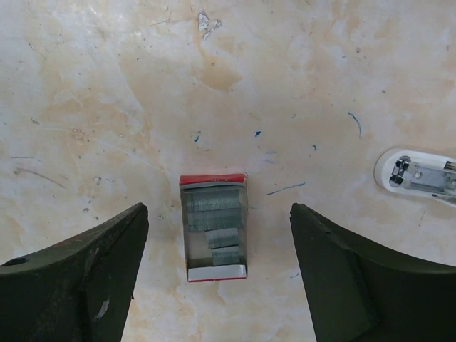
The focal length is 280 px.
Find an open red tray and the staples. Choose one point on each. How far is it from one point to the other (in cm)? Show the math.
Open red tray: at (212, 178), depth ~ 15.9 cm
Staples: at (214, 221), depth ~ 16.7 cm
Offset across the image ~ 2.6 cm
Depth offset = 16.7 - 15.9 = 0.8 cm
Distance = sqrt(offset across the image**2 + depth offset**2) = sqrt(2.6**2 + 0.8**2) = 2.7 cm
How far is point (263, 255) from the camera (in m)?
0.184
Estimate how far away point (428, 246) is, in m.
0.196
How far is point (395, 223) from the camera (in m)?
0.187
